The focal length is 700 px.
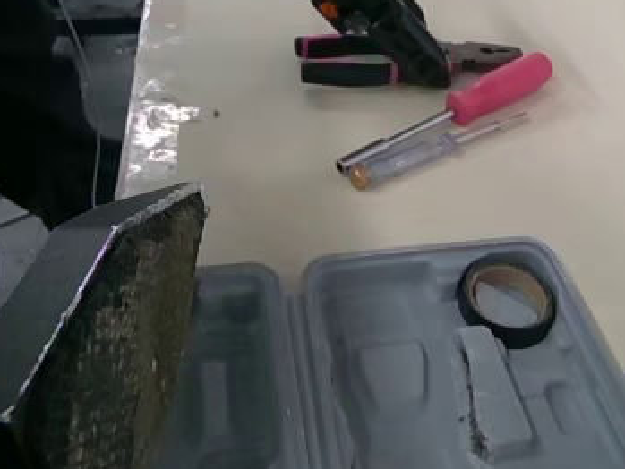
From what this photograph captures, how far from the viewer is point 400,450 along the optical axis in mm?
273

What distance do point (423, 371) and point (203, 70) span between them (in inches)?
10.29

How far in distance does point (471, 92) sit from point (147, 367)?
14.45 inches

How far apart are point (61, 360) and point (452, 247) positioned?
27.3cm

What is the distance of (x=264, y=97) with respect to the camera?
0.444 meters

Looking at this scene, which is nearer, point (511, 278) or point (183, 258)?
point (183, 258)

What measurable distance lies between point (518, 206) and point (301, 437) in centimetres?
18.4

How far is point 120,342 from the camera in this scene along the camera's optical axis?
0.075 m

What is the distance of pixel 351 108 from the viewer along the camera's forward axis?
0.443m

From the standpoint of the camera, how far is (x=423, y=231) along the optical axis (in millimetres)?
365

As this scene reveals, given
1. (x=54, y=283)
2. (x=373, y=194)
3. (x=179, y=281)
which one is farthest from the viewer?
(x=373, y=194)

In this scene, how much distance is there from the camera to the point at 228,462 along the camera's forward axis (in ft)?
0.855

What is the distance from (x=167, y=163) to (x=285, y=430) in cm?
18.0

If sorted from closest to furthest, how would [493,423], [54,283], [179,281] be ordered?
[54,283] < [179,281] < [493,423]

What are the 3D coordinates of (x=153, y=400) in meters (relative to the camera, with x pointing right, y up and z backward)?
(-0.018, -0.018, -0.082)

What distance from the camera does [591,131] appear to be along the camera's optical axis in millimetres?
429

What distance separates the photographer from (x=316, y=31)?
504mm

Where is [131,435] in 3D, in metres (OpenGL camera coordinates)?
(-0.018, -0.020, -0.077)

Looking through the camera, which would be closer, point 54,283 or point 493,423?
point 54,283

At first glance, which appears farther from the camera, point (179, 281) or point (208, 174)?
point (208, 174)

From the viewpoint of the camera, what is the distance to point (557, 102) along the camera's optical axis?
0.451 metres

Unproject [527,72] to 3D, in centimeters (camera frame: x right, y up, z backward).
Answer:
(13.6, 10.3, -42.9)

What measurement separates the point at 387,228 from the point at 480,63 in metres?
0.156
